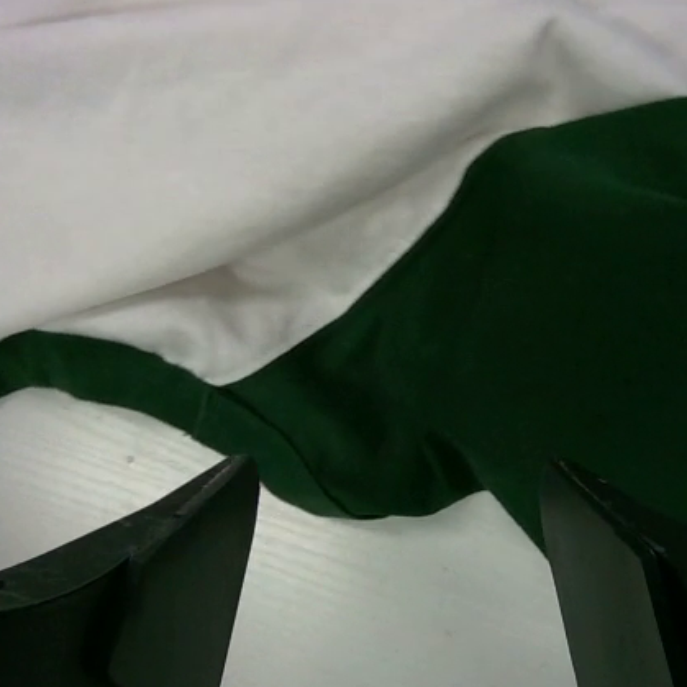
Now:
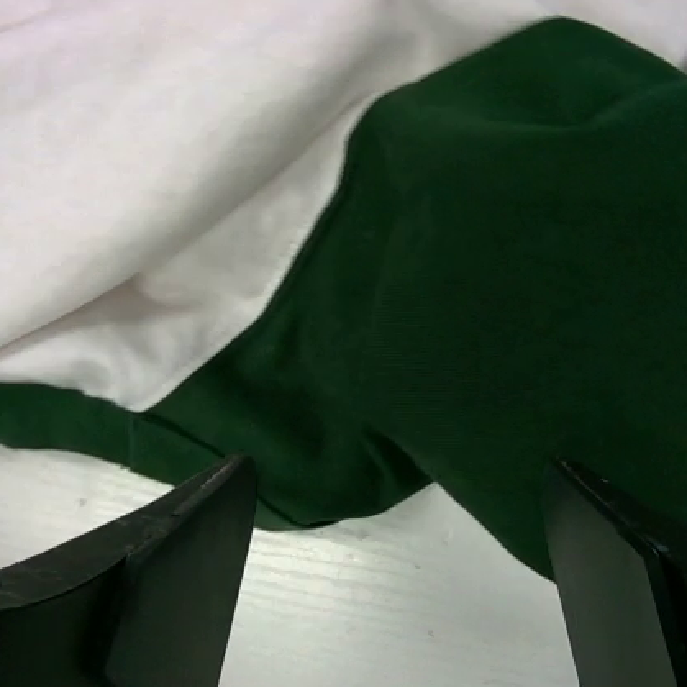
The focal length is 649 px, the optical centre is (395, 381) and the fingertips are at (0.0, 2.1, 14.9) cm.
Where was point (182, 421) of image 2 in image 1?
[255, 400]
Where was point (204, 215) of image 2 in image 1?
[319, 214]
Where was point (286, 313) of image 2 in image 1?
[369, 316]
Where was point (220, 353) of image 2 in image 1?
[303, 342]
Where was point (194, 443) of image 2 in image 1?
[264, 423]
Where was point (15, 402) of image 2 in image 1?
[93, 357]
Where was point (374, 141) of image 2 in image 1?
[493, 173]
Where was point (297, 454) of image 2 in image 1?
[358, 449]
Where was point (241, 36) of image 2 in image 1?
[391, 57]
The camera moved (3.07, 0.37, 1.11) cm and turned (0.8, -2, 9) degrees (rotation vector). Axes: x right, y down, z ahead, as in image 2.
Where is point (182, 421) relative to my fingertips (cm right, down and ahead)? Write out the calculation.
Match in image 1: (255, 400)
Lens distortion: small
Corrected for the turn = (255, 400) rotated by (-0.8, 2, -9) degrees = (284, 429)
Parallax in x = 284 - 182 = 102 px
Pixels from centre = 284 - 395 = -111 px
Depth = (focal length * move right - pixels from centre * move ahead) / parallax = (649 * 3.07 - (-111) * 1.11) / 102 = (1992.43 - (-123.21)) / 102 = 2115.64 / 102 = 20.7 cm
Right of the camera = (x - centre x) * depth / focal length = (182 - 395) * 20.7 / 649 = -6.8 cm
Down from the camera = (y - centre y) * depth / focal length = (421 - 381) * 20.7 / 649 = 1.3 cm
From the fingertips = (right, down, depth) - fingertips = (-6.8, 1.3, 20.7) - (0.0, 2.1, 14.9) = (-6.8, -0.8, 5.8) cm
Is that point where the fingertips would close? no
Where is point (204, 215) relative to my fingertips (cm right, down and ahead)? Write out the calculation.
Match in image 1: (319, 214)
Lens distortion: small
Corrected for the turn = (319, 214) rotated by (-0.8, 2, -9) degrees = (318, 236)
Parallax in x = 318 - 204 = 114 px
Pixels from centre = 318 - 395 = -77 px
Depth = (focal length * move right - pixels from centre * move ahead) / parallax = (649 * 3.07 - (-77) * 1.11) / 114 = (1992.43 - (-85.47)) / 114 = 2077.9 / 114 = 18.2 cm
Right of the camera = (x - centre x) * depth / focal length = (204 - 395) * 18.2 / 649 = -5.4 cm
Down from the camera = (y - centre y) * depth / focal length = (215 - 381) * 18.2 / 649 = -4.7 cm
From the fingertips = (right, down, depth) - fingertips = (-5.4, -4.7, 18.2) - (0.0, 2.1, 14.9) = (-5.4, -6.8, 3.3) cm
Is that point where the fingertips would close? no
